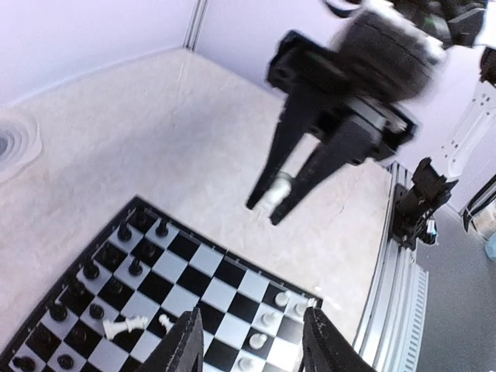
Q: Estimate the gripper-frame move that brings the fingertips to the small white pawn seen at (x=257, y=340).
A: You'd move 0.8 cm to the right, 17.8 cm down and 10.2 cm forward.
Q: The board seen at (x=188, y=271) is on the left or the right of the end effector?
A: From what I can see, left.
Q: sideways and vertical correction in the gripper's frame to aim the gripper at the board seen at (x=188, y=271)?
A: The alignment correction needed for the board seen at (x=188, y=271) in the end effector's frame is 7.0 cm to the left and 13.1 cm down.
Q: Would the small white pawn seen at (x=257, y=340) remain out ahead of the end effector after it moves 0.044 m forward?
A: Yes
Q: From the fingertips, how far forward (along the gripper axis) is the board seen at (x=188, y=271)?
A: It's 16.3 cm.
